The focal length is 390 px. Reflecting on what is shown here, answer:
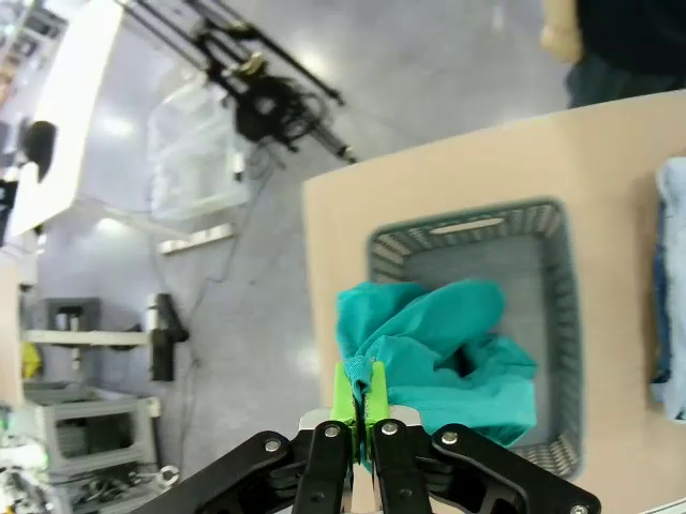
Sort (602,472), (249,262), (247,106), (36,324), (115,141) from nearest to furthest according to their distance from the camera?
(602,472) → (247,106) → (249,262) → (36,324) → (115,141)

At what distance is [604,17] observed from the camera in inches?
17.03

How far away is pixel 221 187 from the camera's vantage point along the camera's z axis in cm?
175.2

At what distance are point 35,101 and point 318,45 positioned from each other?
416.3cm

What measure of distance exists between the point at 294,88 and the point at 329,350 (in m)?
1.53

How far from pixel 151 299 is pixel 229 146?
0.92 meters

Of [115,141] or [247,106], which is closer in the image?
[247,106]

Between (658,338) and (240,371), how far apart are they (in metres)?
1.54

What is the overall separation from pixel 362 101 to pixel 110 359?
6.561 ft

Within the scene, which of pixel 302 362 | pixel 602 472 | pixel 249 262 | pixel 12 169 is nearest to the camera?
pixel 602 472

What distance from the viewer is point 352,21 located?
1.68 m

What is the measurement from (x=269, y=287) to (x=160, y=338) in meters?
0.66

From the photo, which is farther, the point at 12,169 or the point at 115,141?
the point at 12,169

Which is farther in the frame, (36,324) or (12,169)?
(12,169)

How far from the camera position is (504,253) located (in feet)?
1.57

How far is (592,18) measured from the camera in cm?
45.4

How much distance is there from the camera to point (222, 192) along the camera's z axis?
1677mm

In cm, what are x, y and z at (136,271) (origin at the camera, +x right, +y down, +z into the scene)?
(-116.2, 7.3, 201.0)

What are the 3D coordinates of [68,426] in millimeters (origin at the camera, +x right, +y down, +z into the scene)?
(-1246, 766, 1348)

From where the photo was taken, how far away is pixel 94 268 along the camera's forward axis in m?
2.23

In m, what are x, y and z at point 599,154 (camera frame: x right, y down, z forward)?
(0.353, -0.142, 0.442)

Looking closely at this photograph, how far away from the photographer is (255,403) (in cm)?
155.8

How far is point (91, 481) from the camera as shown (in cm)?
138.0
